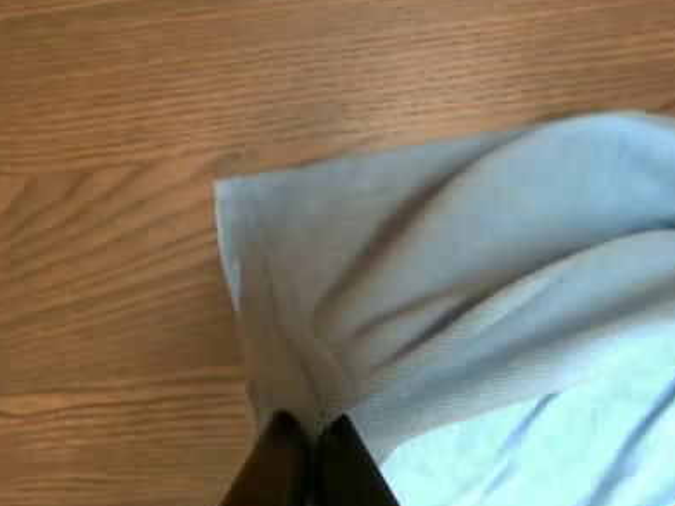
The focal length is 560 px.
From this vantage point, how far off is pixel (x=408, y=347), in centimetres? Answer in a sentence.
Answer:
The distance between the lens and pixel (x=408, y=347) is 31.0 centimetres.
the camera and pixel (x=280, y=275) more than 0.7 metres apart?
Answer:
No.
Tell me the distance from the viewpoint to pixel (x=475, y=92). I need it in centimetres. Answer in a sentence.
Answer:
The camera sees pixel (x=475, y=92) at a depth of 31.0 centimetres.
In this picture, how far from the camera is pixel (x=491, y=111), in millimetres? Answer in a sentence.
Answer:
Pixel (x=491, y=111) is at a depth of 311 millimetres.
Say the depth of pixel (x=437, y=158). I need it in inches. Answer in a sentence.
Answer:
Pixel (x=437, y=158) has a depth from the camera of 12.3 inches.
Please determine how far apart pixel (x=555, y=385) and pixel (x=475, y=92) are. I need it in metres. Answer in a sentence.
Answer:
A straight line from pixel (x=555, y=385) to pixel (x=475, y=92) would be 0.164 metres long.
